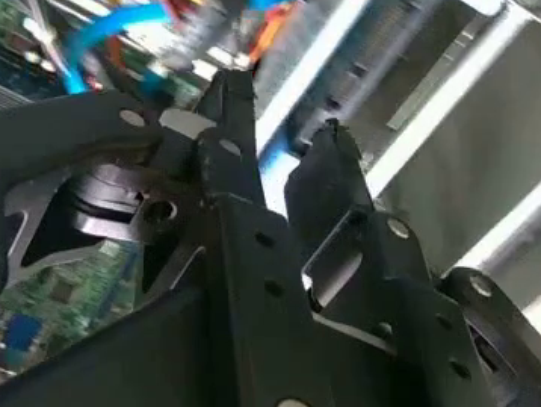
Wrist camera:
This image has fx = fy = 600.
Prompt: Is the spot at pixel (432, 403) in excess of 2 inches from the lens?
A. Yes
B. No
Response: A.

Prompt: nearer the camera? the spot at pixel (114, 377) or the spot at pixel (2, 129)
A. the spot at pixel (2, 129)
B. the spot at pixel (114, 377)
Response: B.

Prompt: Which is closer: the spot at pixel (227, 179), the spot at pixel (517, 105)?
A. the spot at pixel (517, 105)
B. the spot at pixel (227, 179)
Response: B.

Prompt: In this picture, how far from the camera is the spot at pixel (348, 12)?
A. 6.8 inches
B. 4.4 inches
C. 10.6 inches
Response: A.

